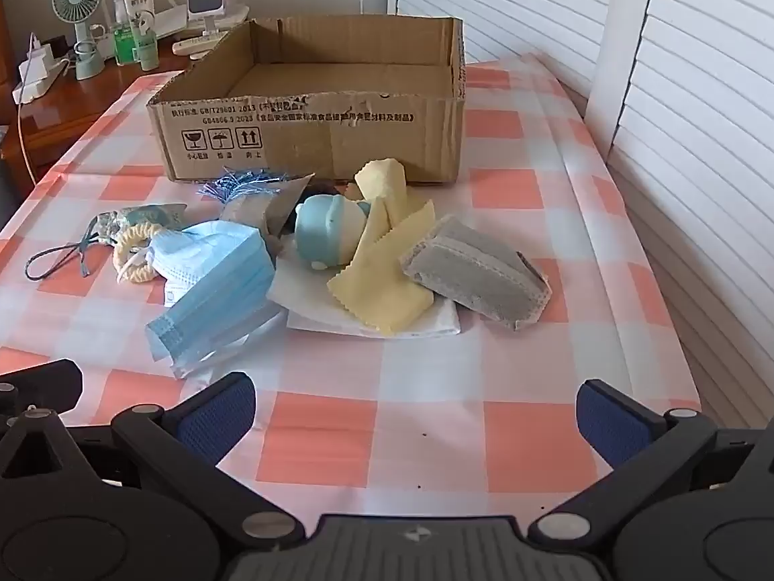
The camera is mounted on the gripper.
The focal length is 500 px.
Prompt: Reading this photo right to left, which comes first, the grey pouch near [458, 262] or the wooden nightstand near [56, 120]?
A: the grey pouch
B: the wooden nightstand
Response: A

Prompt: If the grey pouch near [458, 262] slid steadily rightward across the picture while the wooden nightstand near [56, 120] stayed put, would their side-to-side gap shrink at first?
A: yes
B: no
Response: B

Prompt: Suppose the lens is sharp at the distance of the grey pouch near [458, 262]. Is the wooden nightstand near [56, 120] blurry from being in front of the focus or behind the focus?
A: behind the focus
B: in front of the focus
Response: A

